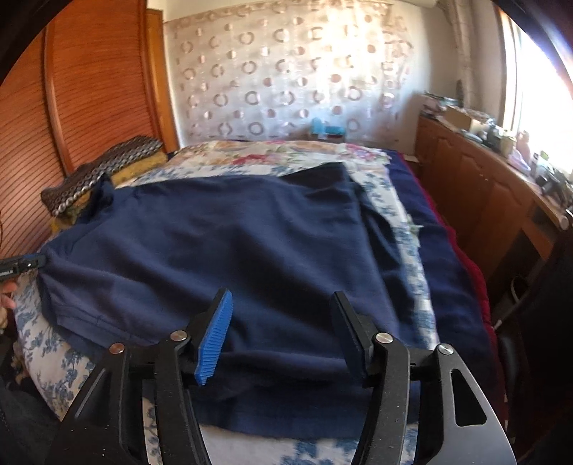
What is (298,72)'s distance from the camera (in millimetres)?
1542

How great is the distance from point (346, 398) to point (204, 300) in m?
0.131

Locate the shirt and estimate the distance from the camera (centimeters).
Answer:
[232, 243], 21.4 centimeters

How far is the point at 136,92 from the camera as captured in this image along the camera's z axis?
0.879 m

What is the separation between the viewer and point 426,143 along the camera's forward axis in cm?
149.0

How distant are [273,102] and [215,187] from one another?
1.865 meters

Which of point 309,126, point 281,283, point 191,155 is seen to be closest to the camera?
point 281,283

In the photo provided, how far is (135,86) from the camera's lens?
0.852m

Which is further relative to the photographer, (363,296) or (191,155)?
(191,155)

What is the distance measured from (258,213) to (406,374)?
0.214 metres

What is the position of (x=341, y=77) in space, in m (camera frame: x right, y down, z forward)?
(0.534, -1.390, 1.496)

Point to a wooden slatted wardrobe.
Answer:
[90, 92]

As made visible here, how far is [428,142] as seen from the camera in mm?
1437

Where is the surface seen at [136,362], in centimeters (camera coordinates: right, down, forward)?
(-5.4, 4.8, 6.0)

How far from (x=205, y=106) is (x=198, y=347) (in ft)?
7.692

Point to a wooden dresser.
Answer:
(482, 194)

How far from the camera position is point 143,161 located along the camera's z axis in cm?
41.3

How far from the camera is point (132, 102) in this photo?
882 millimetres

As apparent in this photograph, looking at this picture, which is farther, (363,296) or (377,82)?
(377,82)

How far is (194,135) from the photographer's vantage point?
2.071 m

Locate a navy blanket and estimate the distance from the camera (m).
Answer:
(451,272), 0.484 m
